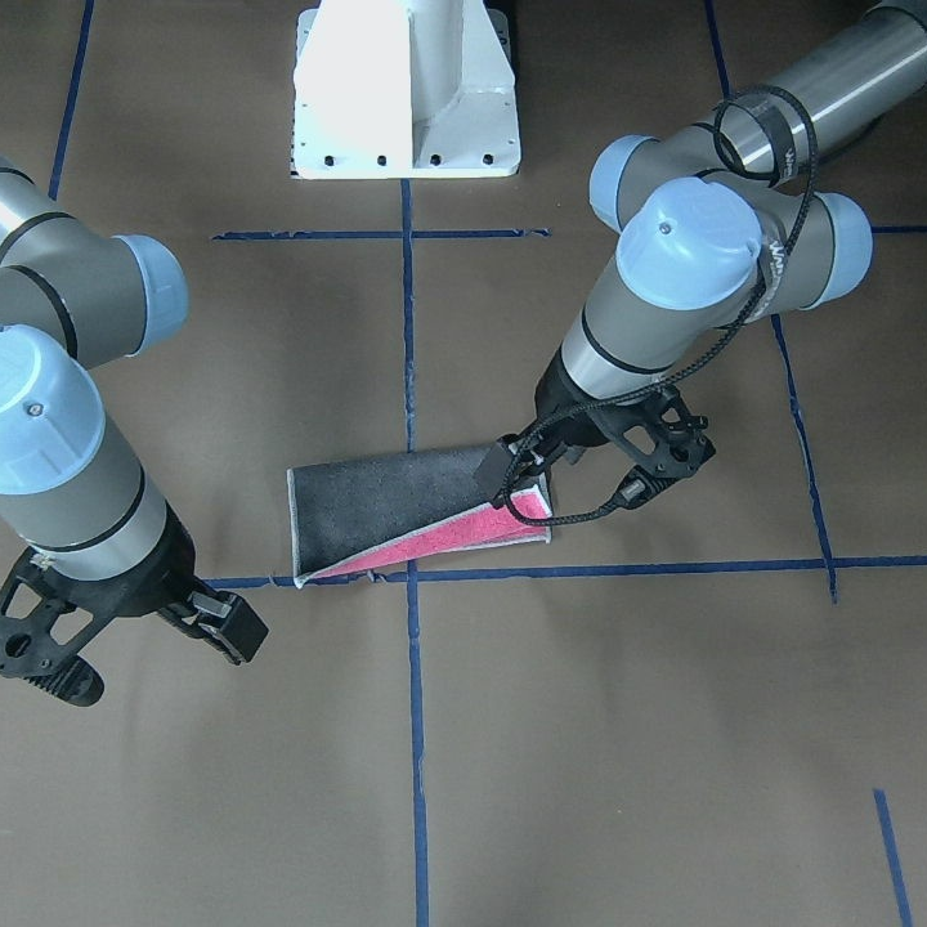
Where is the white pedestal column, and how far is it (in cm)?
(384, 88), 100.5 cm
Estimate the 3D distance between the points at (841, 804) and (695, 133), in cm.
56.9
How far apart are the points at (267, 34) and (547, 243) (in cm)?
46.5
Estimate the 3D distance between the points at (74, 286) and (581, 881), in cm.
59.1
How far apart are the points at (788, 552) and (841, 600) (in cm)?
6.4
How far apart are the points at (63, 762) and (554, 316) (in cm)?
63.7
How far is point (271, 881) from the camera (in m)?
0.726
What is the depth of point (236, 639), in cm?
60.4
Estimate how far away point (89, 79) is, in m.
1.069
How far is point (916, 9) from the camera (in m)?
0.707
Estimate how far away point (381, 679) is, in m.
0.799
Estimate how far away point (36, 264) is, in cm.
54.3
